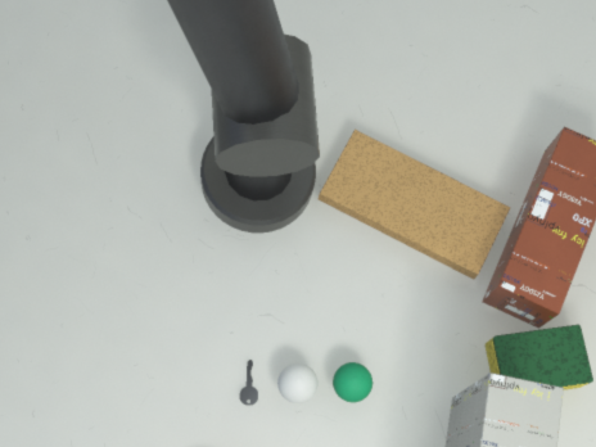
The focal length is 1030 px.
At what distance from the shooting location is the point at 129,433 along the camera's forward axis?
3.331ft

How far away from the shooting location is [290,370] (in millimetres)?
1010

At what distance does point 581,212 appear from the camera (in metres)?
1.043

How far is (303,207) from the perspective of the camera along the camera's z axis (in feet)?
3.531

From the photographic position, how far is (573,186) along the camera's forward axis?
105.1 centimetres

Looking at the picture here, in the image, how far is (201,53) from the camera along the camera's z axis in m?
0.752

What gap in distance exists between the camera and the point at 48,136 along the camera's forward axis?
1103mm

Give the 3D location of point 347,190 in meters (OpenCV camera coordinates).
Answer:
(0.052, -0.035, 1.085)

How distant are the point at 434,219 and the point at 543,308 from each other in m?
0.148

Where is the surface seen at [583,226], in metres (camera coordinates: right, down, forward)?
(0.286, 0.003, 1.038)

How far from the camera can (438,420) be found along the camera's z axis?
1.040 m

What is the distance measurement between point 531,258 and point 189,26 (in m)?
0.472

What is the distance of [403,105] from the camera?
3.748ft

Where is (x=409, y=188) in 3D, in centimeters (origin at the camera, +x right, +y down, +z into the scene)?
(11.7, -3.7, 109.0)

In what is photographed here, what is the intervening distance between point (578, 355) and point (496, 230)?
152mm
